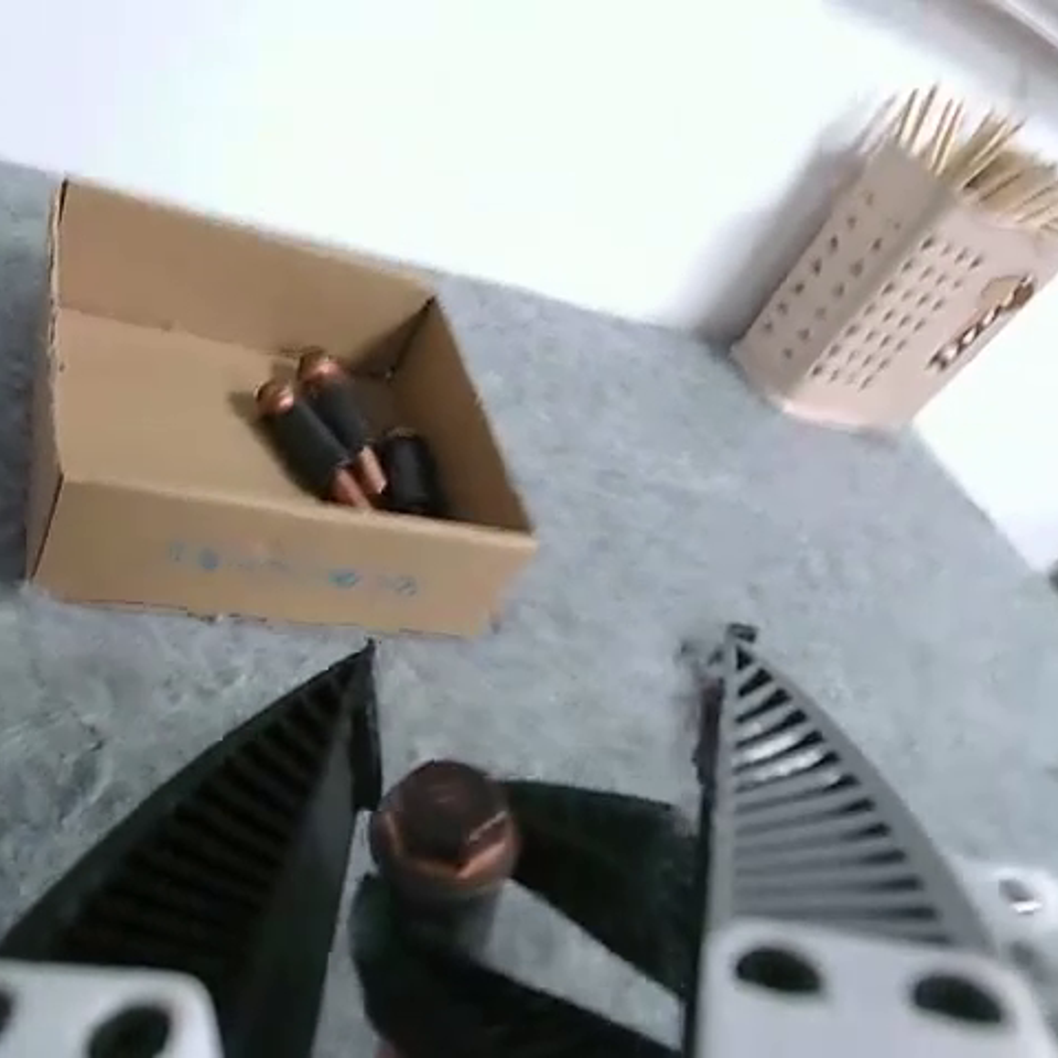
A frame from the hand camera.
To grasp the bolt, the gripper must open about 0.8 inches.
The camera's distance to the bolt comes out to 5.4 inches.
